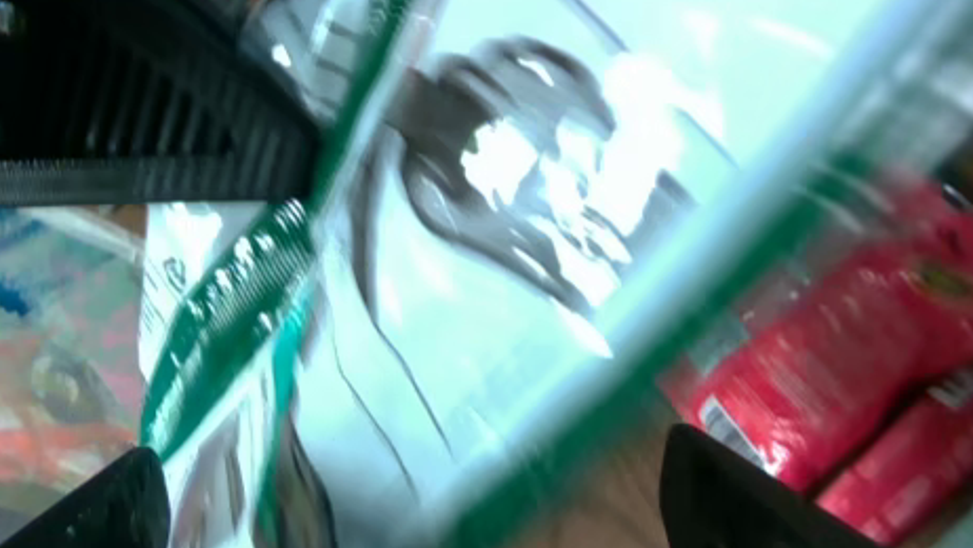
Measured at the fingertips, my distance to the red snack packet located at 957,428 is 28.0 centimeters.
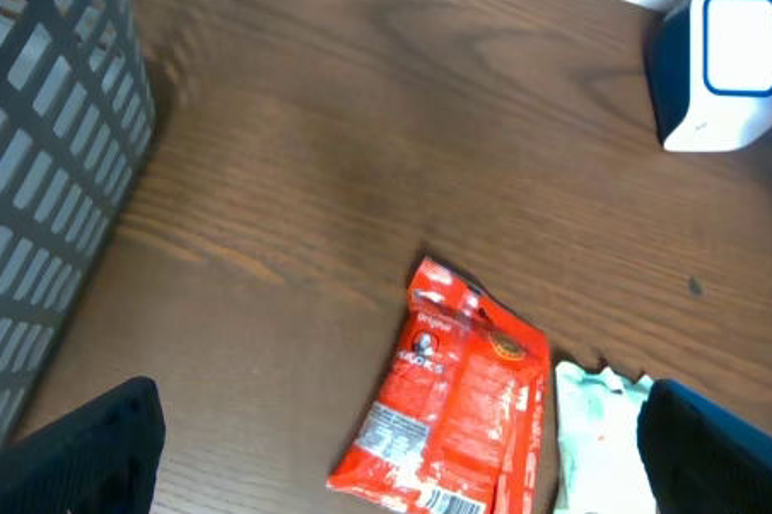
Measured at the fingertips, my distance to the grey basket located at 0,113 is 19.2 centimeters.
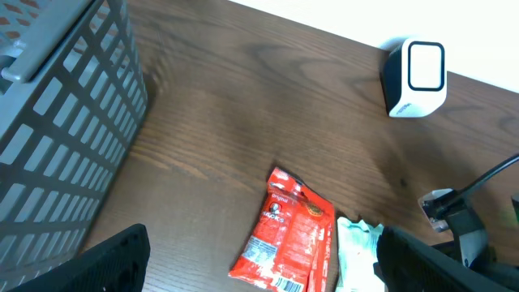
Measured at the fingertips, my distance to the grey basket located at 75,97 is 19.9 centimeters.
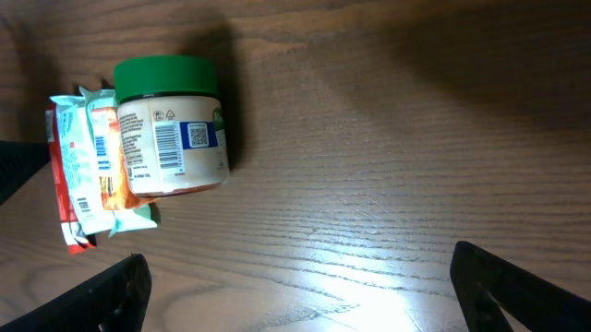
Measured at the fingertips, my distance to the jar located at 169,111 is 13.1 centimeters.
